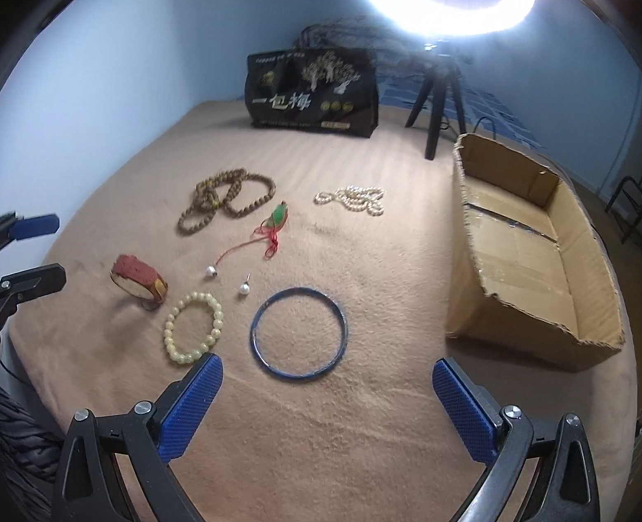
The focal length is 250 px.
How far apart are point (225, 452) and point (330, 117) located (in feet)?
1.46

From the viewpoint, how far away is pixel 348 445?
0.13 metres

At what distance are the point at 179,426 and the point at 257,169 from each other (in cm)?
31.8

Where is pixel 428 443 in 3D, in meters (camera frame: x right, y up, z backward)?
(0.070, -0.116, -0.121)

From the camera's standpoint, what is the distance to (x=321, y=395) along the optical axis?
148 millimetres

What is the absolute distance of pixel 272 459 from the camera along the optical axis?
121 millimetres

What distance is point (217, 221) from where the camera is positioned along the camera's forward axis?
0.847 ft

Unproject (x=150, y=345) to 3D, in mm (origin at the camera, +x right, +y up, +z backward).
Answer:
(-147, -69, -173)

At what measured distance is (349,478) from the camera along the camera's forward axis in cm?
11.2

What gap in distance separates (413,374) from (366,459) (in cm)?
6.6

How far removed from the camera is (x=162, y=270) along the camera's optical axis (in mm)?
222

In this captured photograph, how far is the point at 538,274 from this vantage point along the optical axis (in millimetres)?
191

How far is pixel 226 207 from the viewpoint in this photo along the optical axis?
0.27m

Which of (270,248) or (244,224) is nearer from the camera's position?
(270,248)

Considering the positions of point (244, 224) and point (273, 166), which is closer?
point (244, 224)

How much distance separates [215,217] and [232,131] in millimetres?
266

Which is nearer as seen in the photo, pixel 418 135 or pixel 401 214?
pixel 401 214
